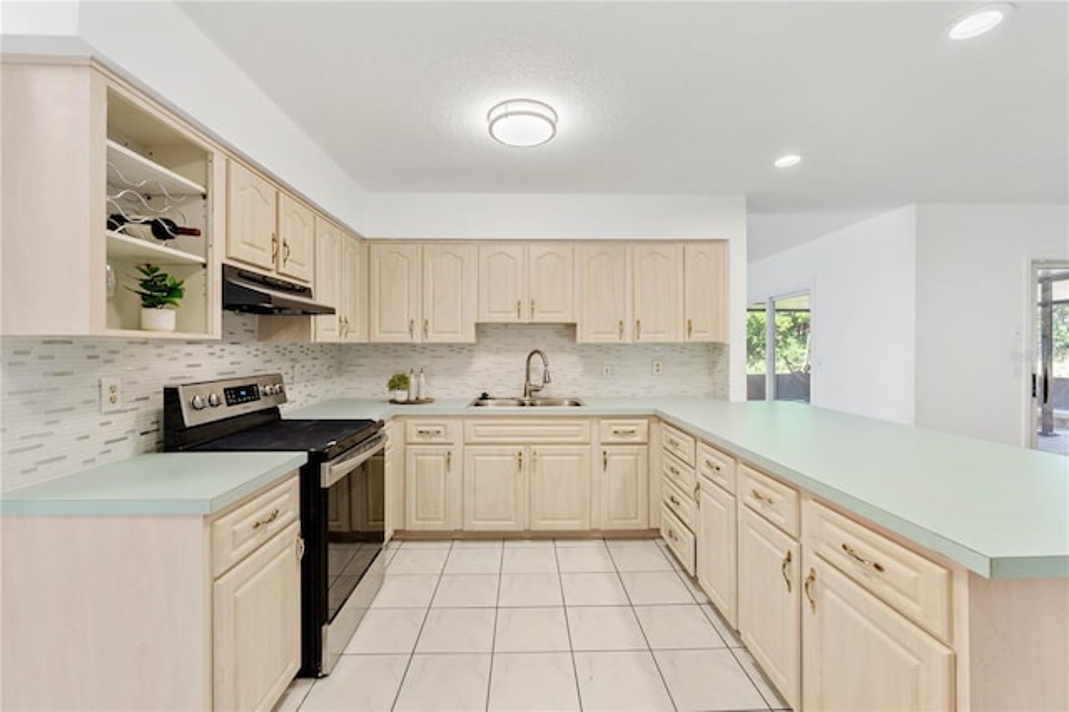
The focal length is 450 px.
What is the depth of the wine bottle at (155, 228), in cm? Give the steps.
Endpoints: (106, 222), (201, 234)
True span ~ 33.1 cm
Span in pixels = sqrt((201 - 106)**2 + (234 - 222)**2) = 96 px
Distance from the camera = focal length * true span / span in pixels = 450 * 33.1 / 96 = 155.2 cm
